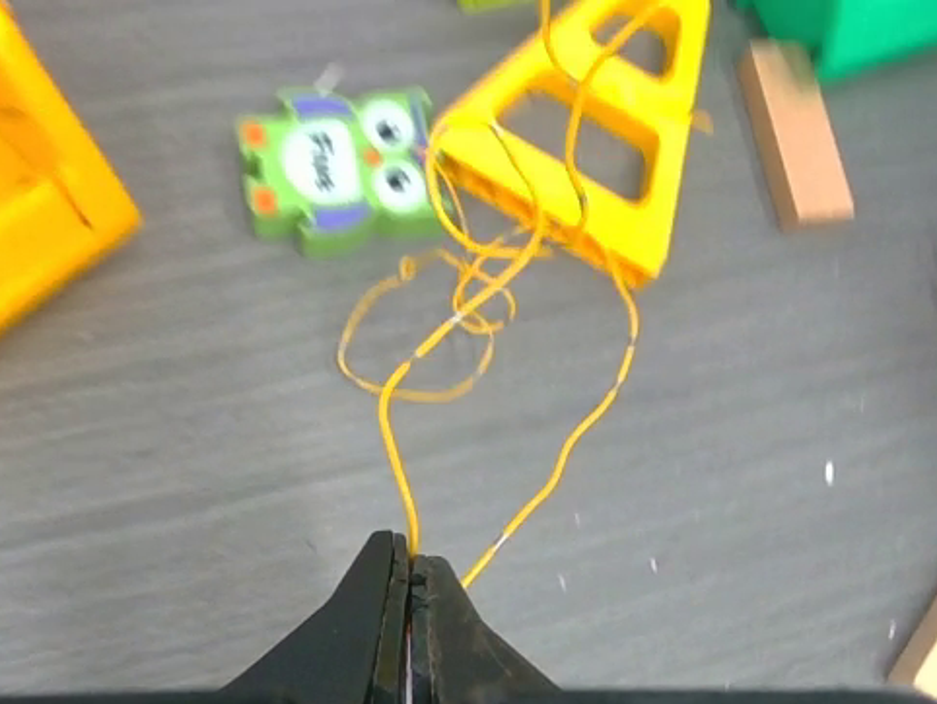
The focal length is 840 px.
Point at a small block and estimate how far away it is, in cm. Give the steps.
Position in the image: (799, 156)
Edge pixels: (757, 144), (828, 123)
Span in pixels = sqrt((828 - 757)^2 + (144 - 123)^2) = 74 px
Actual span: about 2.9 cm
Depth = focal length * actual span / span in pixels = 840 * 2.9 / 74 = 32.9 cm
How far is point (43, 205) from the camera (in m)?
0.245
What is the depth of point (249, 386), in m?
0.288
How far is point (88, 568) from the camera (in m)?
0.269
